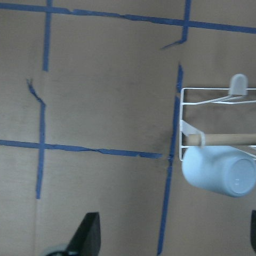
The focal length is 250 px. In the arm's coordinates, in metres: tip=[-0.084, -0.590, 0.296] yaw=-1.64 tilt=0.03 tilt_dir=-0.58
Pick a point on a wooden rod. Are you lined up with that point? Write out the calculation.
Wooden rod: at (251, 139)
Where the gripper would land: (160, 149)
Gap right in the picture ≈ 0.097 m
Gap up in the picture ≈ 0.036 m
Picture right, in the arm's axes = (cos(yaw), sin(yaw)) = (cos(-1.64), sin(-1.64)) = (-0.069, -0.998)
Picture up, in the arm's axes = (-sin(yaw), cos(yaw)) = (0.998, -0.069)
Move = gap right · picture right + gap up · picture up = 0.097 · (-0.069, -0.998) + 0.036 · (0.998, -0.069) = (0.029, -0.099) m
New position = tip + move = (-0.084, -0.590) + (0.029, -0.099) = (-0.055, -0.689) m
Distance to move = √(0.029² + (-0.099)²) = 0.103 m
Lined up (within 0.02 m)? 0.103 ≥ 0.02, so no
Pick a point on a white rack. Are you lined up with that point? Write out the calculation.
White rack: at (239, 83)
Where the gripper would land: (160, 149)
Gap right in the picture ≈ 0.090 m
Gap up in the picture ≈ 0.101 m
Picture right, in the arm's axes = (cos(yaw), sin(yaw)) = (cos(-1.64), sin(-1.64)) = (-0.069, -0.998)
Picture up, in the arm's axes = (-sin(yaw), cos(yaw)) = (0.998, -0.069)
Move = gap right · picture right + gap up · picture up = 0.090 · (-0.069, -0.998) + 0.101 · (0.998, -0.069) = (0.095, -0.097) m
New position = tip + move = (-0.084, -0.590) + (0.095, -0.097) = (0.011, -0.687) m
Distance to move = √(0.095² + (-0.097)²) = 0.136 m
Lined up (within 0.02 m)? 0.136 ≥ 0.02, so no
